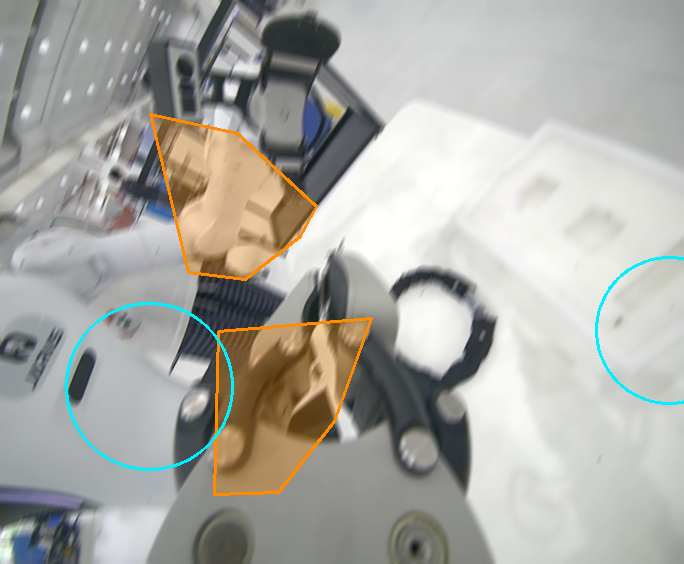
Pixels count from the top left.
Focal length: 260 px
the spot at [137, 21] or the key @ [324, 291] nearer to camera The key @ [324, 291]
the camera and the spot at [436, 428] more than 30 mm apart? Yes
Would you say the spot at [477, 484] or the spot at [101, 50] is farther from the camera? The spot at [101, 50]
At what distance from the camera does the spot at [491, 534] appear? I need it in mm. 284 mm
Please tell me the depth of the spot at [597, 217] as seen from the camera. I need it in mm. 288 mm
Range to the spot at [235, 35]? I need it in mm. 3393 mm
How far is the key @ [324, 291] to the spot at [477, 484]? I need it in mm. 389 mm
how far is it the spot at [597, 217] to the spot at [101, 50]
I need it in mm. 7346 mm
